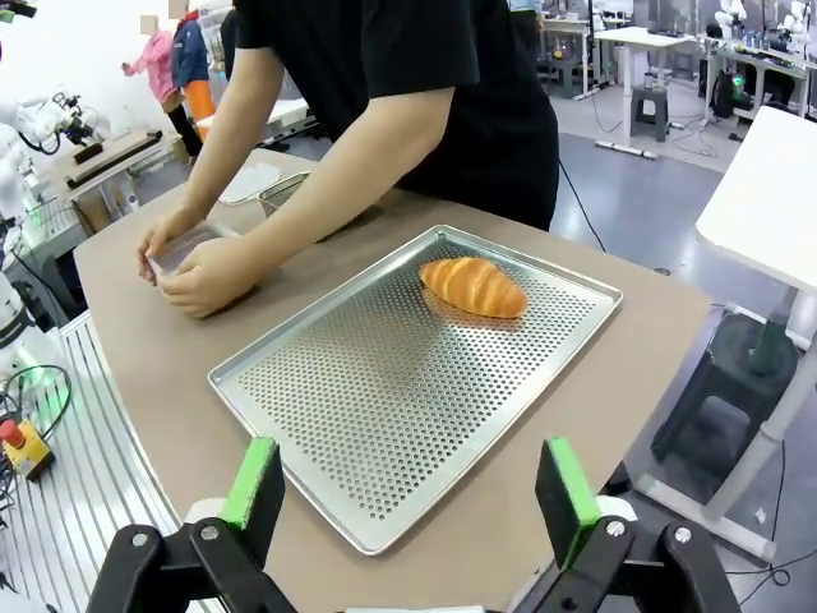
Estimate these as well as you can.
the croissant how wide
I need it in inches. 2.5 inches
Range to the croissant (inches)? 20.5 inches
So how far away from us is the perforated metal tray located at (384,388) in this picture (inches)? 18.5 inches
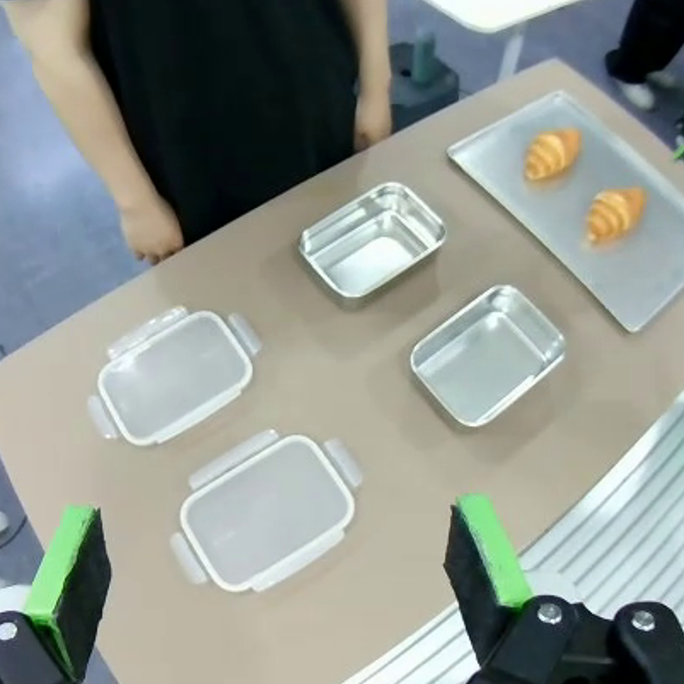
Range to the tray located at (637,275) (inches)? 32.3 inches
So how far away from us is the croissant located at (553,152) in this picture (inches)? 34.6 inches
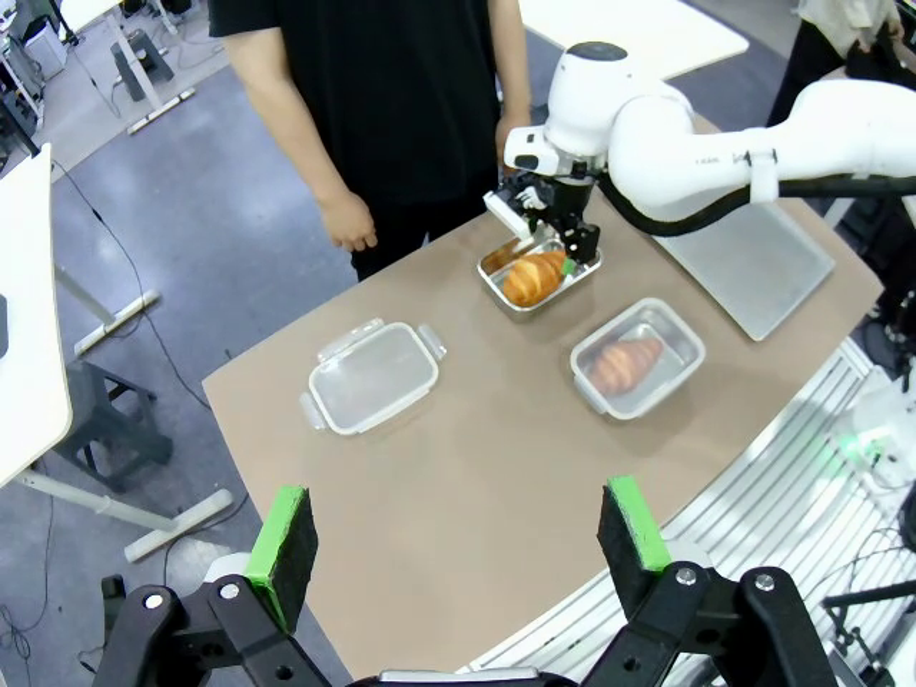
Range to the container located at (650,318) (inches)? 30.7 inches
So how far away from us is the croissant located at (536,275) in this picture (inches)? 31.6 inches
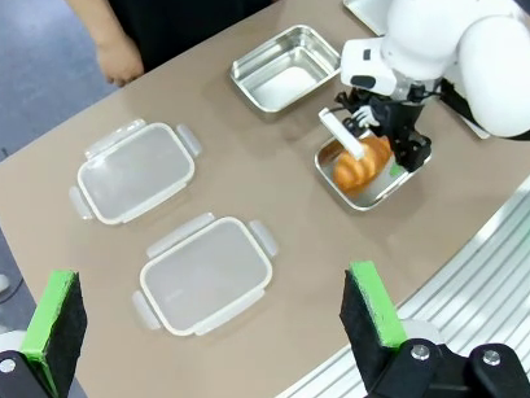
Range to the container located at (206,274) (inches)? 28.0 inches
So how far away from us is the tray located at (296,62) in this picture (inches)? 34.6 inches
